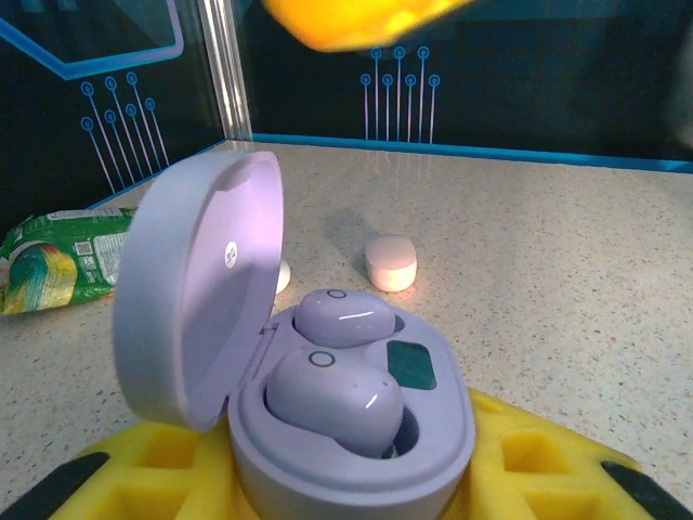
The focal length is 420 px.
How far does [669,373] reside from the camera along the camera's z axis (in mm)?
255

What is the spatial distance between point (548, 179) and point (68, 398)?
52.9 cm

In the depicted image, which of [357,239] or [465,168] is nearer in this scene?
[357,239]

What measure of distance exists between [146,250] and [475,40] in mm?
656

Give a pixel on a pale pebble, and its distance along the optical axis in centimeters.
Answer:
(390, 262), 33.4 centimeters

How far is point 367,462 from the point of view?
54mm

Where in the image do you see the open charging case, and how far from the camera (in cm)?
(357, 488), 5.2 cm

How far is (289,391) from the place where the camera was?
2.40 inches

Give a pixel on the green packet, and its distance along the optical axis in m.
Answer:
(49,255), 0.348 m

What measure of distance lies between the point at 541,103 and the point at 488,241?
32.0 cm

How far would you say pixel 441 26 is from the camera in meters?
0.596

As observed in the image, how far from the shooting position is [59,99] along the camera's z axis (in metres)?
0.501

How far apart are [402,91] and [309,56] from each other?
16.6cm

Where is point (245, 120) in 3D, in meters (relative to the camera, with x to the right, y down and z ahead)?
(-0.188, -0.257, 0.780)

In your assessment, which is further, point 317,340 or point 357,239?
point 357,239

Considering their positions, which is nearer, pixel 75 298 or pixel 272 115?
pixel 75 298

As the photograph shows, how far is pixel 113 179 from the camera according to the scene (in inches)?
22.98

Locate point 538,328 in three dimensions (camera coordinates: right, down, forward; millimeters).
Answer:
(135, 49, 295)

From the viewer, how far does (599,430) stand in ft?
0.739

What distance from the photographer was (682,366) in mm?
259
